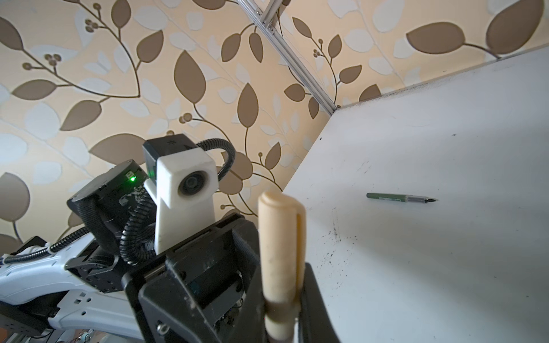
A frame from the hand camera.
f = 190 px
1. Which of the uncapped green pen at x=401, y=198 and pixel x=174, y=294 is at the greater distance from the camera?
The uncapped green pen at x=401, y=198
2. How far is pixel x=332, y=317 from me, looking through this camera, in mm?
320 millimetres
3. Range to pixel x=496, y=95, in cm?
34.0 centimetres
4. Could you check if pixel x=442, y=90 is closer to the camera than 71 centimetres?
Yes
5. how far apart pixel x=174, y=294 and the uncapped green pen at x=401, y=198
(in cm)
36.6 centimetres
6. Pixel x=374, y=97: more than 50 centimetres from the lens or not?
Yes
